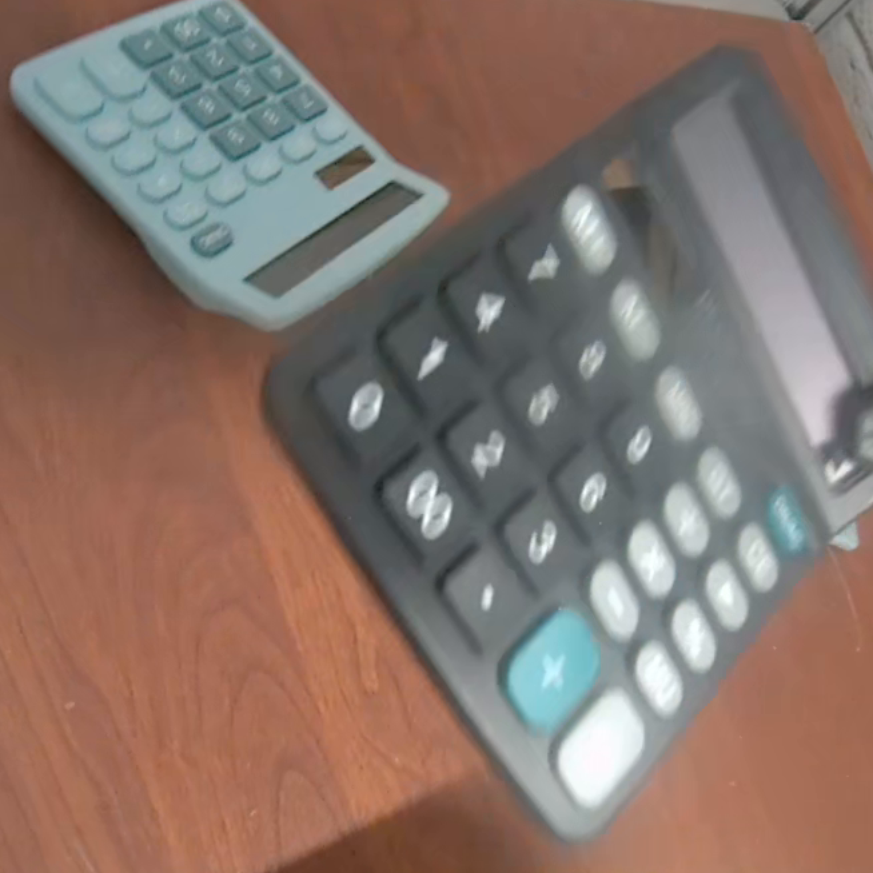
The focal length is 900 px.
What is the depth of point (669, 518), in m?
0.21
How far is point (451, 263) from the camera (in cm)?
18.2
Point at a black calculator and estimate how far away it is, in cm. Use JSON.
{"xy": [534, 413], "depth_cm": 18.8}
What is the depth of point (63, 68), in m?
0.36
